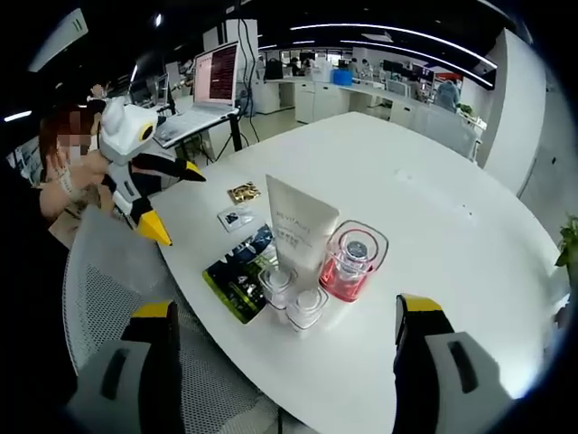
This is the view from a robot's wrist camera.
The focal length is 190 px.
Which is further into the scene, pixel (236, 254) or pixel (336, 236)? Pixel (236, 254).
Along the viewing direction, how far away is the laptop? 50.6 centimetres.
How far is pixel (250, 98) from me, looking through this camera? 306.8 centimetres.
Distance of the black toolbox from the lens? Not in frame.
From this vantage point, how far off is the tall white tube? 13.3 centimetres.
